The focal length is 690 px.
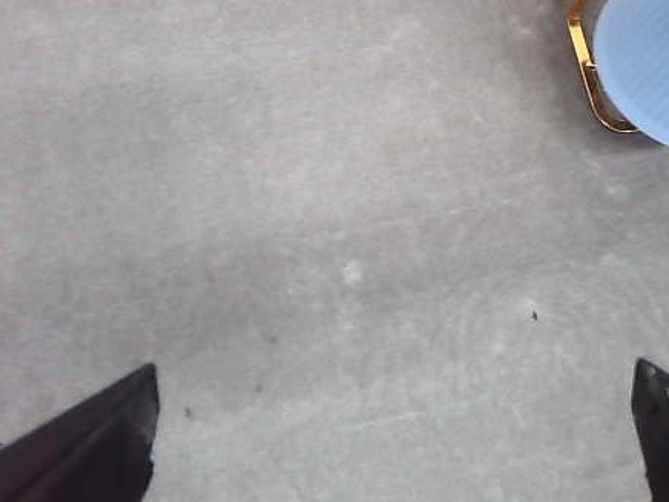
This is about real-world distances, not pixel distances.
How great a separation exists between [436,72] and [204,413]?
183 millimetres

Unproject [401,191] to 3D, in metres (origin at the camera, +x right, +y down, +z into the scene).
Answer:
(0.030, -0.027, 0.310)

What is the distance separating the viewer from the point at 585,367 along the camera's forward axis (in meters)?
0.288

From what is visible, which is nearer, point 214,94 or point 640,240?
point 640,240

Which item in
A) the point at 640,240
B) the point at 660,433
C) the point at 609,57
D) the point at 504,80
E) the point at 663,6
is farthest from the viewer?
the point at 504,80

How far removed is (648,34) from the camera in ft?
0.825

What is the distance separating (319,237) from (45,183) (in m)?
0.121

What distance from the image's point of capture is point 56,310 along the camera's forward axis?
0.301 metres

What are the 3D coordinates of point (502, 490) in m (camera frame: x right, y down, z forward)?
(0.067, 0.095, 0.277)

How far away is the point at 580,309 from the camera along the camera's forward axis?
29.4 cm

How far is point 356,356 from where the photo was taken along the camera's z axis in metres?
0.292

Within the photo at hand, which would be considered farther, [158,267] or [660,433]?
[158,267]

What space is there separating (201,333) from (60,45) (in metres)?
0.153

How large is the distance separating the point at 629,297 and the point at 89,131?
9.84 inches

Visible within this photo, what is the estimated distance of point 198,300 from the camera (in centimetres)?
30.1

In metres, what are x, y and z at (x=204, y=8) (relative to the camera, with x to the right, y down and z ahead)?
(-0.062, -0.117, 0.337)

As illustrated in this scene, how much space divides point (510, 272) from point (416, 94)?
94 mm

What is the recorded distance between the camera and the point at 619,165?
12.21 inches

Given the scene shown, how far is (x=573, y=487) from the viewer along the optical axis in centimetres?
27.6

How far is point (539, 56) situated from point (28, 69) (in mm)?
238

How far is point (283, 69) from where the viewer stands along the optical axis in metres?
0.328

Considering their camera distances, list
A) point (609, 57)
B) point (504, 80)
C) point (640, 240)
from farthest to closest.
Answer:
point (504, 80), point (640, 240), point (609, 57)

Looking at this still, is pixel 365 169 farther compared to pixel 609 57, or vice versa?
pixel 365 169
